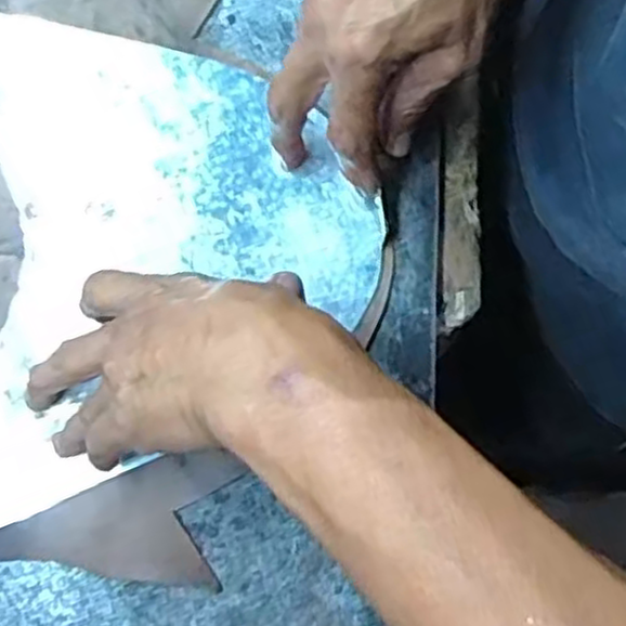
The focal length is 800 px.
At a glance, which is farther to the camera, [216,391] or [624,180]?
[624,180]

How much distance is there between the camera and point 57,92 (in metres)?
0.421

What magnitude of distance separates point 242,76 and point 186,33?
41 mm

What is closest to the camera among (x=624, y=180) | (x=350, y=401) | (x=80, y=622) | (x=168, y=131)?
(x=350, y=401)

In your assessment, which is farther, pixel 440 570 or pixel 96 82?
pixel 96 82

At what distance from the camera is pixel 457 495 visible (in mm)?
229

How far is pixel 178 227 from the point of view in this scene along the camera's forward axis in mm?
411

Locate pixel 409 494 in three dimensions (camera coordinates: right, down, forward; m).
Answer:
(0.027, 0.051, 0.232)

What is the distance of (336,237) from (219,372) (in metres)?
0.157

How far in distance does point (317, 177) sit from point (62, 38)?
0.537ft

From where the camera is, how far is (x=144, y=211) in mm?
412

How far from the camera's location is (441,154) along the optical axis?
0.417 metres

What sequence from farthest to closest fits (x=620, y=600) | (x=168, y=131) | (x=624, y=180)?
(x=168, y=131) > (x=624, y=180) > (x=620, y=600)

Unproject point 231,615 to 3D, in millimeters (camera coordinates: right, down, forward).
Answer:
(-39, 142, 384)

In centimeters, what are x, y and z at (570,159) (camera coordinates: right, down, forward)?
(11.6, -7.0, 36.9)

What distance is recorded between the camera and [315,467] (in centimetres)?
24.8

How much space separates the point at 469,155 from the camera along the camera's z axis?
428 mm

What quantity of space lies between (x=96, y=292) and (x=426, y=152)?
183 millimetres

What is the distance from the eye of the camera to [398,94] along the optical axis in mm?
356

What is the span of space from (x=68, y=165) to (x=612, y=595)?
325 mm

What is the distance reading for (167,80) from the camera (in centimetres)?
42.3

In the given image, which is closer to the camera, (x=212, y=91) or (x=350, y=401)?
(x=350, y=401)

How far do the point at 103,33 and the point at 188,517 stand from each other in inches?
10.33
